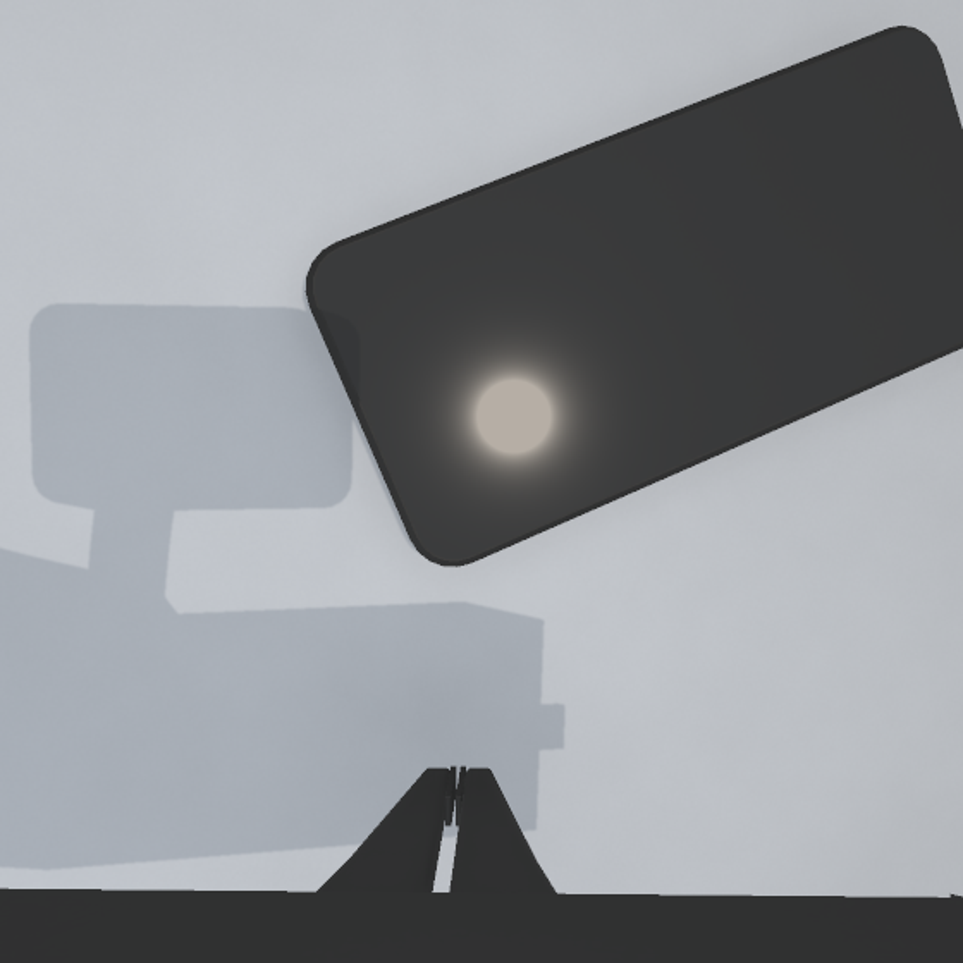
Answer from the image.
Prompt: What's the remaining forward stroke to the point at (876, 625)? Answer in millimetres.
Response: 23 millimetres.

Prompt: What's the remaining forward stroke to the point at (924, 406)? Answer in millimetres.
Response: 19 millimetres.

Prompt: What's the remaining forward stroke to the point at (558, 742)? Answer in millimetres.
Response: 13 millimetres.

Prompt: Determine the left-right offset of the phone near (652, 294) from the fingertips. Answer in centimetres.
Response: Close to 4.1 centimetres right.

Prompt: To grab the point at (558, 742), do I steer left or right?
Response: Easy: right.

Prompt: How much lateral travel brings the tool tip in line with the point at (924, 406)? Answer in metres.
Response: 0.109 metres right or so.

